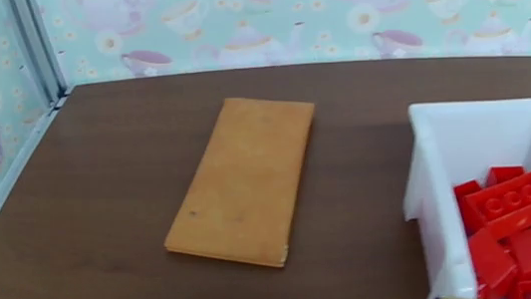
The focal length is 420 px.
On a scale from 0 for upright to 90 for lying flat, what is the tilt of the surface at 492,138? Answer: Roughly 5°
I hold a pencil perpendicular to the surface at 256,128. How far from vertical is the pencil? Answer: Roughly 4°
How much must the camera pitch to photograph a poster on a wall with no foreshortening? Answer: Roughly 42°
